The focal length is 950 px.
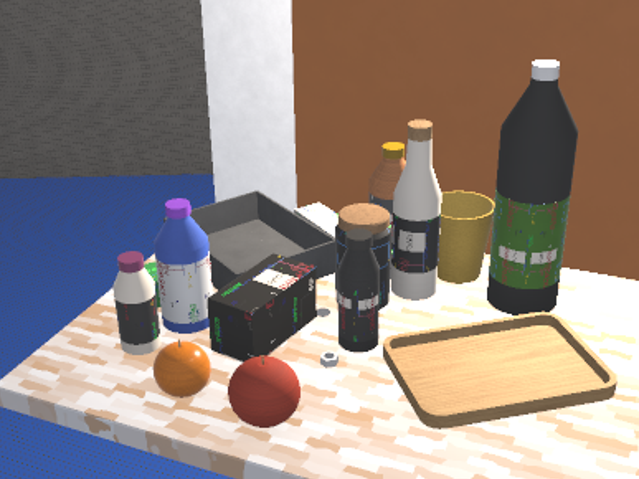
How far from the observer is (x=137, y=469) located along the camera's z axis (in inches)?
85.25

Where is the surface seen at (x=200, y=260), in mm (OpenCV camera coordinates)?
(-144, 25, 1148)

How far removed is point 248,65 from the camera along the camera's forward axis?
2.902 metres

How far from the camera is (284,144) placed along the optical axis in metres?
2.971

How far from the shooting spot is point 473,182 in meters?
1.697

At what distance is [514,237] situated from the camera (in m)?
1.167

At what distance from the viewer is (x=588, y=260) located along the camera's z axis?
5.489 feet

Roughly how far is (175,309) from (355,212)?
254 millimetres

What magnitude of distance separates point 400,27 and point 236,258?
0.536m

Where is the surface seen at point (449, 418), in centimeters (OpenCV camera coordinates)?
(13.7, 18.9, 100.7)

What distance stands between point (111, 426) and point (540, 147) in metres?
0.577

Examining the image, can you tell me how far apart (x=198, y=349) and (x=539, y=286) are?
43.2cm

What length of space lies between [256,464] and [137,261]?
0.286 meters

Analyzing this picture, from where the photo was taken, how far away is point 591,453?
97.6cm

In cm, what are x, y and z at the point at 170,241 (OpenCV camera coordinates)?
(-17.8, 0.3, 113.3)

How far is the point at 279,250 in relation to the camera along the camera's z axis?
1372 millimetres

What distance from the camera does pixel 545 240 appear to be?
116.2 cm
